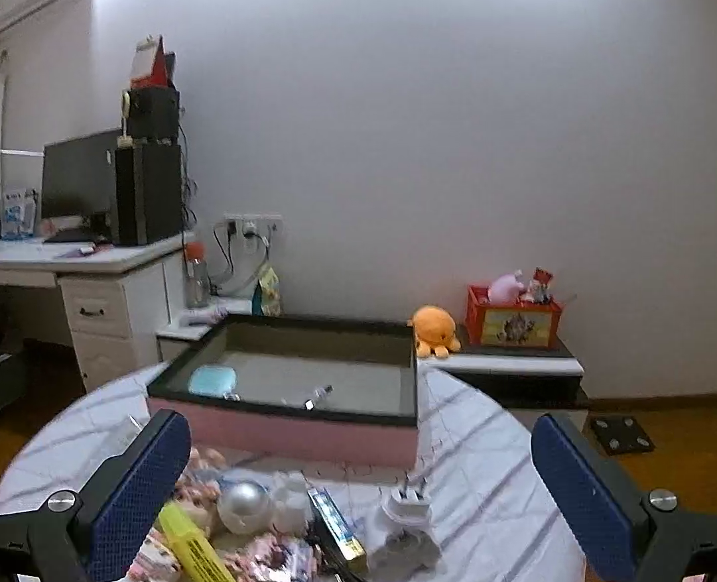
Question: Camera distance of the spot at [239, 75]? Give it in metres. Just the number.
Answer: 1.413

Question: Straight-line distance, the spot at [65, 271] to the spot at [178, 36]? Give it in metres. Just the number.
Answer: 1.081

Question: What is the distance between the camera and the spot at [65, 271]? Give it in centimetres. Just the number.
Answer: 111.5

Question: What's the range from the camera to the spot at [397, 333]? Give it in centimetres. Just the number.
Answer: 56.8

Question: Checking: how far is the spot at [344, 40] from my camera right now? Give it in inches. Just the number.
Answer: 52.8

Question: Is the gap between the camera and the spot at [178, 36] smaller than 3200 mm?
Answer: Yes

